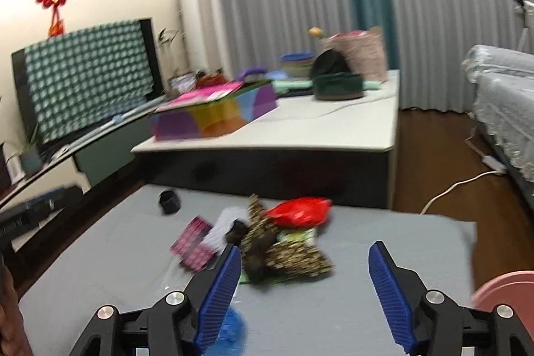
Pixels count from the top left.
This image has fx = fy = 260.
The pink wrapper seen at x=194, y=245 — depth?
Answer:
314 millimetres
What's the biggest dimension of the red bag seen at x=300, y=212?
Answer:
90 millimetres
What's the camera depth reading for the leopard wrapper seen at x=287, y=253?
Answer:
286 millimetres
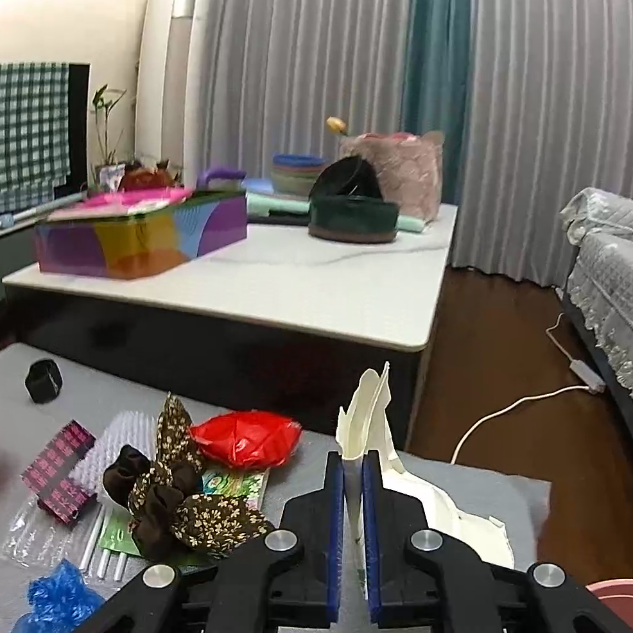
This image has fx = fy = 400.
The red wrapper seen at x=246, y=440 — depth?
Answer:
278 millimetres
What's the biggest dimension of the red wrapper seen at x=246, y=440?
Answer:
83 millimetres
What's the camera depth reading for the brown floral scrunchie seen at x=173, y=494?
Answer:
217 millimetres
